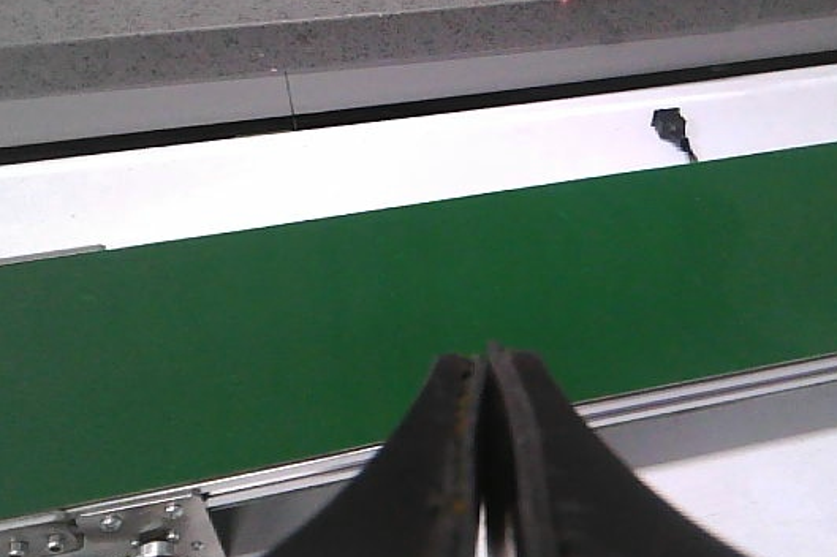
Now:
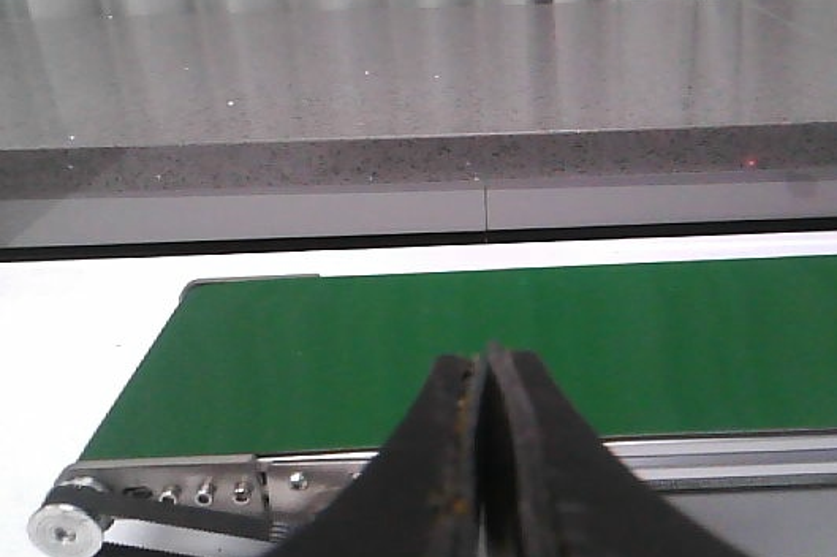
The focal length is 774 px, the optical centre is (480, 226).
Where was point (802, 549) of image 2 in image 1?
hidden
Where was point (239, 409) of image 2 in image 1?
[37, 446]
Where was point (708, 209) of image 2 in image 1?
[518, 78]
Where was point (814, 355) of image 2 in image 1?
[597, 307]
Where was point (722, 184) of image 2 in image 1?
[531, 54]
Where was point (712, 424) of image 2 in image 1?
hidden
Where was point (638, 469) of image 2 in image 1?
hidden
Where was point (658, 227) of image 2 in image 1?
[471, 98]
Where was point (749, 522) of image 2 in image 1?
hidden
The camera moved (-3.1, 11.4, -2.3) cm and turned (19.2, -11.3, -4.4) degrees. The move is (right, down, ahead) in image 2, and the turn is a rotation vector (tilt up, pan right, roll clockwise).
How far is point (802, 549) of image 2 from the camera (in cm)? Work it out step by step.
In image 1: hidden, so can't triangulate
Depth by eye ~ 34.9 cm
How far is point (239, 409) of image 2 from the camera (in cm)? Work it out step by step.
In image 1: (37, 446)
Lens distortion: small
Without the rotation = (37, 446) rotated by (-19.2, 11.3, 4.4) degrees = (146, 695)
Parallax in y = 695 - 409 = 286 px
Pixels from centre = 695 - 226 = 469 px
Depth = (focal length * move down - pixels from centre * move ahead) / parallax = (774 * 11.4 - 469 * (-2.3)) / 286 = (8823.6 - (-1078.7)) / 286 = 9902.3 / 286 = 34.6 cm
